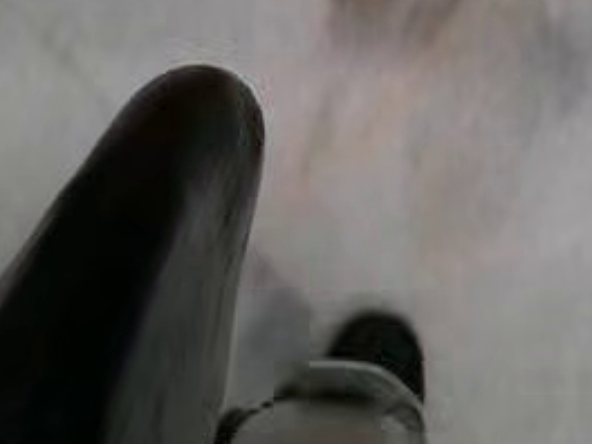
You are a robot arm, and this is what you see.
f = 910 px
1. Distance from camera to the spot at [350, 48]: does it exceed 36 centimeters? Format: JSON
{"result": true}
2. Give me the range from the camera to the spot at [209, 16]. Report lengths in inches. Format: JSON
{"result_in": 26.4}
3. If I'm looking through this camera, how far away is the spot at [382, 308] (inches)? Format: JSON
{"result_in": 26.0}
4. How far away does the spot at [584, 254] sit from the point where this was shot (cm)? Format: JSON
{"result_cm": 63.4}
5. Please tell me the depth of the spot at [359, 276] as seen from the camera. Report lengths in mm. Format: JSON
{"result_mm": 660}
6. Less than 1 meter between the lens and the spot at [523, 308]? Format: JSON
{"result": true}
